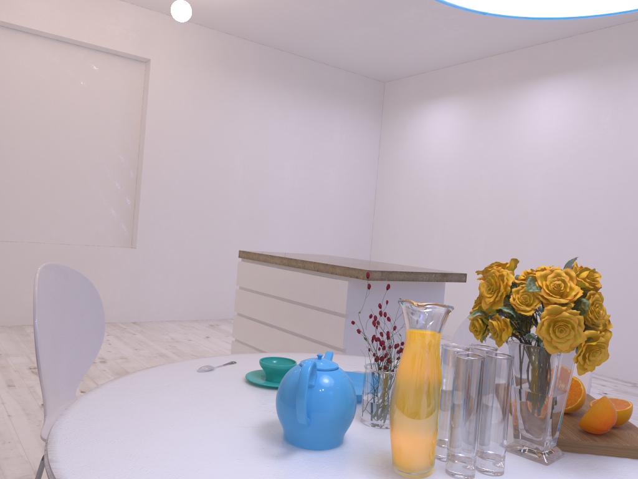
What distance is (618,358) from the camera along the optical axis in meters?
4.49

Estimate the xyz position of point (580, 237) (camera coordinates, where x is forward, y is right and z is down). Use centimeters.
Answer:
(480, 227, -2)

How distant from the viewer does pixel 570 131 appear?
4.93 meters

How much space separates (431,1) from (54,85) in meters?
3.30

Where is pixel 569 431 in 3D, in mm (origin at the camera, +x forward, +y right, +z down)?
(1029, 467, 358)

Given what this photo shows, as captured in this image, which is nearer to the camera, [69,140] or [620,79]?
[620,79]

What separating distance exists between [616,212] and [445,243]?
1.82m

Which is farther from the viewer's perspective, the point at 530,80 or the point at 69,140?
the point at 530,80

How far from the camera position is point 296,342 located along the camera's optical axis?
2.76 metres

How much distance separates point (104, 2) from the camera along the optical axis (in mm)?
4907

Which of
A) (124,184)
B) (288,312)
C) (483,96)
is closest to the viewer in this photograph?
(288,312)

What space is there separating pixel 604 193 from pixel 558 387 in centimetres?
428

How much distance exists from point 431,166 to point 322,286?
156 inches

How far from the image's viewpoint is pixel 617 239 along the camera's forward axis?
14.9ft

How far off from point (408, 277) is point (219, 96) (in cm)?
378

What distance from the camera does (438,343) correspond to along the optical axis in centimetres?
84

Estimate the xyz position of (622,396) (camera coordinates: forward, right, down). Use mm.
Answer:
(3917, 2149, 1115)

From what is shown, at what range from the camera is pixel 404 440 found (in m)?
0.80

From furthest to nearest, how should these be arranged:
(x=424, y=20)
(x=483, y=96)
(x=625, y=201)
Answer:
1. (x=483, y=96)
2. (x=424, y=20)
3. (x=625, y=201)

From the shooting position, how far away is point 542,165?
16.8ft

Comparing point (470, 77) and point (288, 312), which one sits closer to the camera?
point (288, 312)

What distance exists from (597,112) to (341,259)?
2.98m

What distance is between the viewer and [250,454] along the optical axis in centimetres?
86
